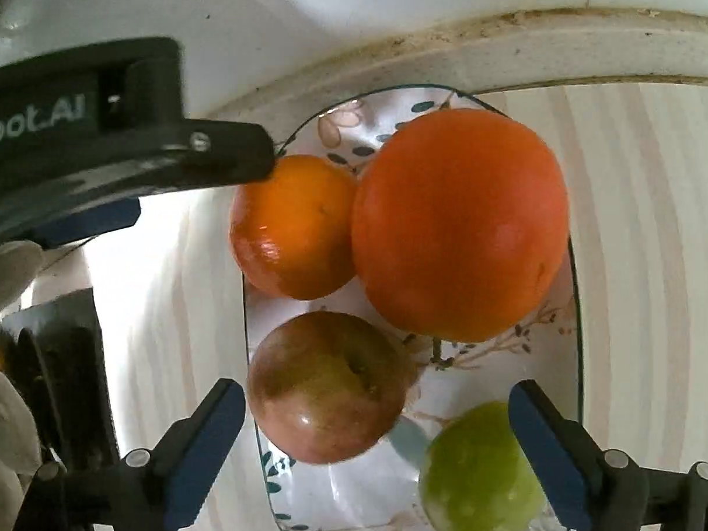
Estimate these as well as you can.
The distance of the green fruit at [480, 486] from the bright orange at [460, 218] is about 8.9 cm.
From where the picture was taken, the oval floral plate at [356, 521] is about 17.0 cm away.
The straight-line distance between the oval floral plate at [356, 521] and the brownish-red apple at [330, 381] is 11.3 cm.
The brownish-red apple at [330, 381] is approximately 5.8 cm in width.
